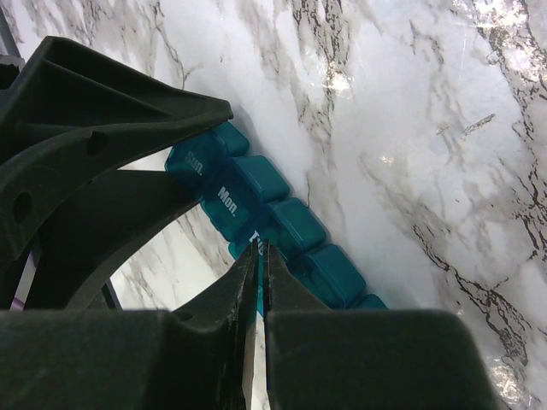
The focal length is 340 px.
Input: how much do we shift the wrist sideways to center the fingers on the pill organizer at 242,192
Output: Maybe 9 millimetres to the left.
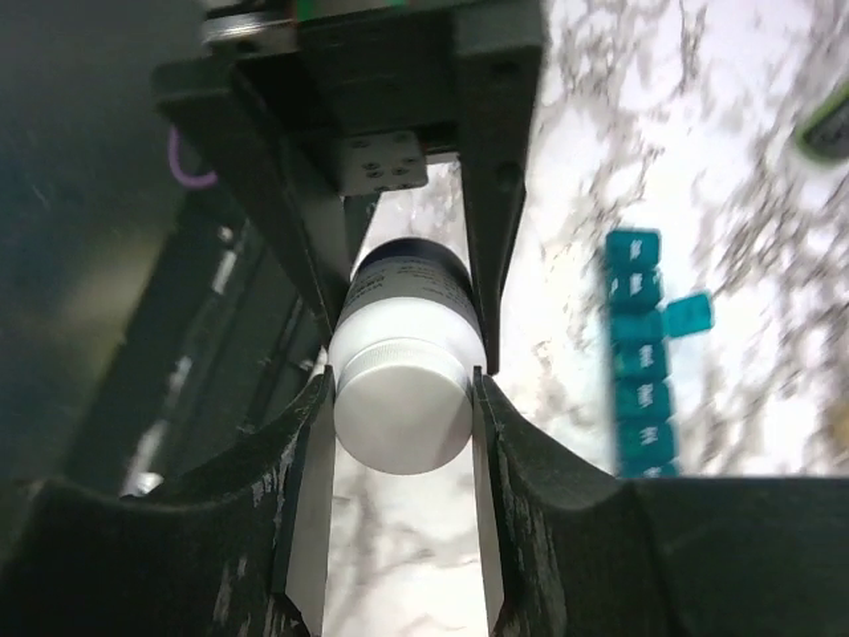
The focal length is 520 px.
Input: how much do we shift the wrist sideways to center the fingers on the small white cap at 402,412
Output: Maybe 1 millimetre to the left.
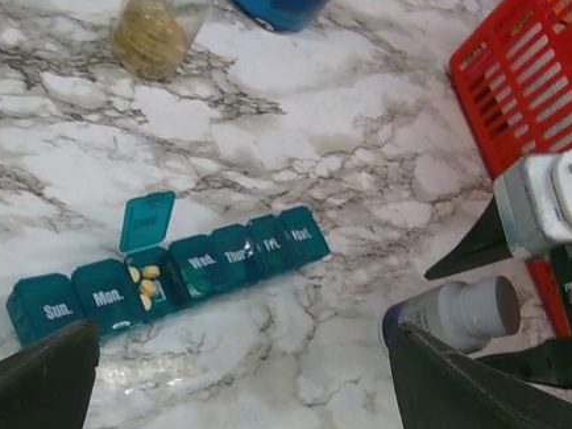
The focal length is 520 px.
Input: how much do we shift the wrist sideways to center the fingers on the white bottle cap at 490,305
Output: Maybe 145 millimetres to the right.
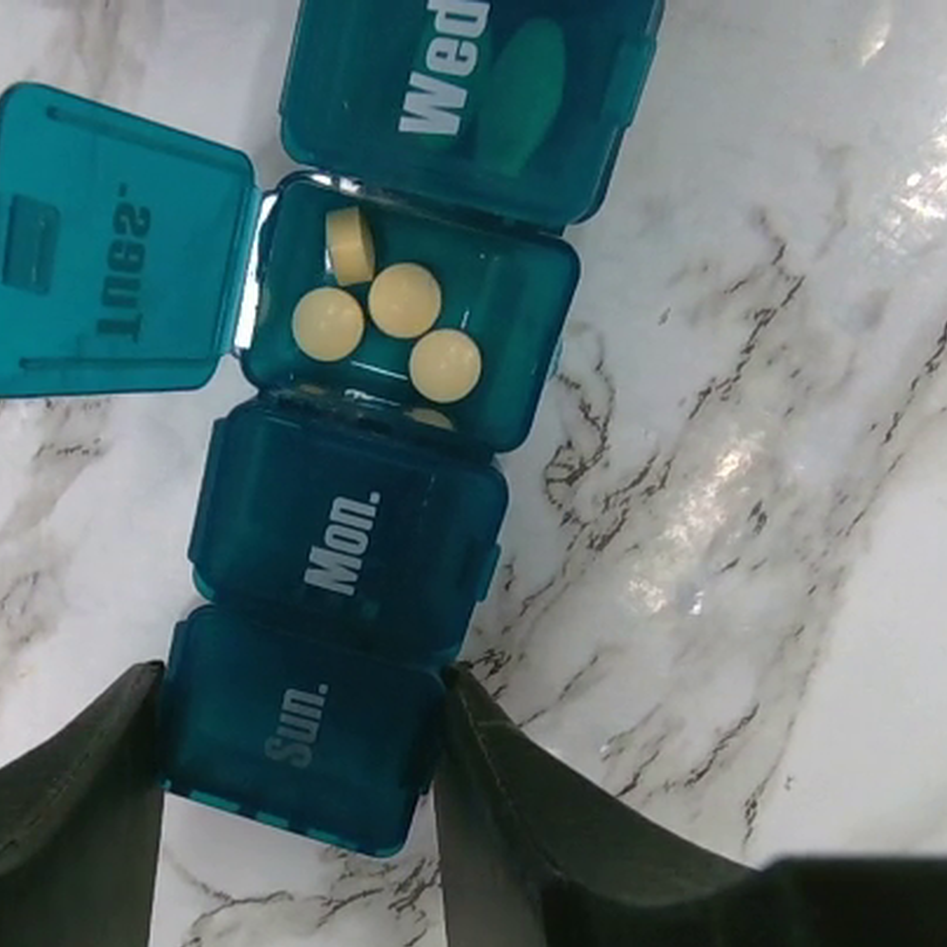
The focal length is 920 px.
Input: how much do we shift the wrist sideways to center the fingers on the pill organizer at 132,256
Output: Maybe 15 millimetres to the left.
